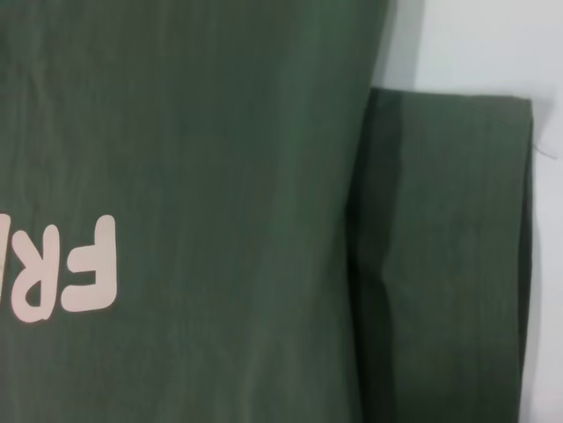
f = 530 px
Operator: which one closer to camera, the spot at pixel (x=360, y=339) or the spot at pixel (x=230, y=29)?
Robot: The spot at pixel (x=360, y=339)
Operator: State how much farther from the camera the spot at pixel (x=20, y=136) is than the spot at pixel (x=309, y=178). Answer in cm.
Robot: Approximately 9.0 cm
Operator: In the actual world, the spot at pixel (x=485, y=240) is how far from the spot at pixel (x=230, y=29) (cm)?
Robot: Approximately 15.3 cm
